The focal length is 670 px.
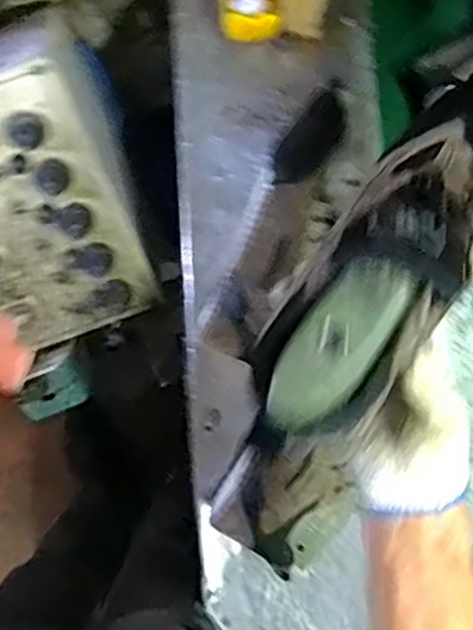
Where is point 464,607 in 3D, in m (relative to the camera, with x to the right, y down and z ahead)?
(0.141, 0.174, 0.445)

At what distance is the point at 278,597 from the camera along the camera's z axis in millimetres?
760

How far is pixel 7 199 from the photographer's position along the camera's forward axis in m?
0.725

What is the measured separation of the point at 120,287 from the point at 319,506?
1.099 ft

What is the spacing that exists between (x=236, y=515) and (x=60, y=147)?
408 millimetres

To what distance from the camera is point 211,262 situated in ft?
2.446

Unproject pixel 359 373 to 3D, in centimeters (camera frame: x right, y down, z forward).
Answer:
(7.0, 3.0, 38.6)

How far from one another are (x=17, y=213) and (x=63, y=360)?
209 millimetres

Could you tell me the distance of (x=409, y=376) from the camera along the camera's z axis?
1.350 ft

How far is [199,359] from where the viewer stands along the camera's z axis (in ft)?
2.412

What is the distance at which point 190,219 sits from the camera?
74.2 centimetres

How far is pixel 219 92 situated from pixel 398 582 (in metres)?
0.514

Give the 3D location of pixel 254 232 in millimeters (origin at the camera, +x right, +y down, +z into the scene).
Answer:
(18, -84, 657)

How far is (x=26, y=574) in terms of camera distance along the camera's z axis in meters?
1.354

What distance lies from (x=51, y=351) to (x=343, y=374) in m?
0.581

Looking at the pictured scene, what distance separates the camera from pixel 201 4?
0.746 m

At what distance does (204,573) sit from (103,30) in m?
0.697

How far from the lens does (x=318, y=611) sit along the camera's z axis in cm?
75.5
